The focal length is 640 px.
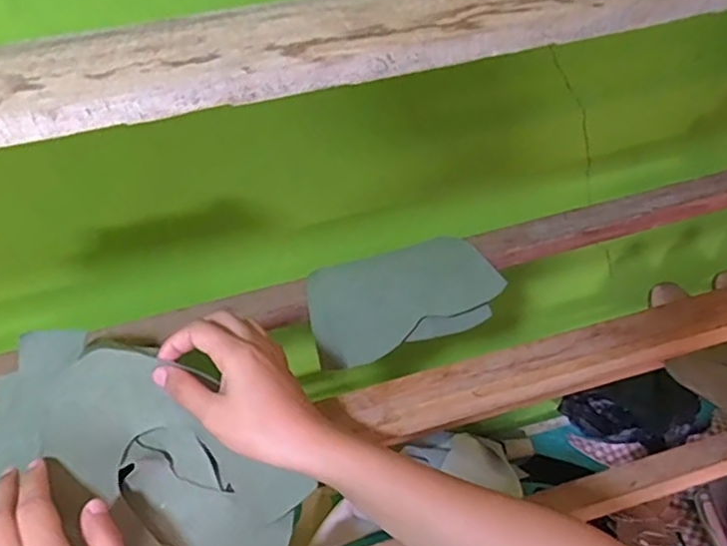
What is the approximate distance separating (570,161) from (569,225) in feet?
0.613

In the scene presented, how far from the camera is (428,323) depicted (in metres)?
0.562

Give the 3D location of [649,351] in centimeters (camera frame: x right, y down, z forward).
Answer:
(22.3, 6.1, 48.0)

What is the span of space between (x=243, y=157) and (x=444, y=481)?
0.420 meters

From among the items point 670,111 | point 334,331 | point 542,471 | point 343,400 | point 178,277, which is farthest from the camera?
point 542,471

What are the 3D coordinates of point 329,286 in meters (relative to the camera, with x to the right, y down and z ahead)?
(-0.029, 0.013, 0.572)

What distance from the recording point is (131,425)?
0.424 meters

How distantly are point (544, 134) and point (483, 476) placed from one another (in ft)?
1.504

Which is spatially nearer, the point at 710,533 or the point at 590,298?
the point at 710,533

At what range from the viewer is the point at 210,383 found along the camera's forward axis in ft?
1.354

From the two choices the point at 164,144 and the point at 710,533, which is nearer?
the point at 164,144

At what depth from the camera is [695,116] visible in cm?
84.0

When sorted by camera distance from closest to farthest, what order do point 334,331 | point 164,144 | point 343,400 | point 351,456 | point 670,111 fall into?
point 351,456 < point 343,400 < point 334,331 < point 164,144 < point 670,111

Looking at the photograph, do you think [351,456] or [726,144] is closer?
[351,456]

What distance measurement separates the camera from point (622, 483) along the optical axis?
59.9 cm

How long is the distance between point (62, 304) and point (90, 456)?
0.373 metres

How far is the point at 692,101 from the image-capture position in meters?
0.800

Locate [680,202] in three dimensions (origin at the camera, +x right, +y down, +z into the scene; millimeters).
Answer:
(312, -70, 612)

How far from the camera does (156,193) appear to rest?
27.39 inches

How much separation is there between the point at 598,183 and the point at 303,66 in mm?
667

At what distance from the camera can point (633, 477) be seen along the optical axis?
59.8 cm

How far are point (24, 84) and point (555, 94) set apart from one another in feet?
1.712

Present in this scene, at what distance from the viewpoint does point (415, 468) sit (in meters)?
0.386
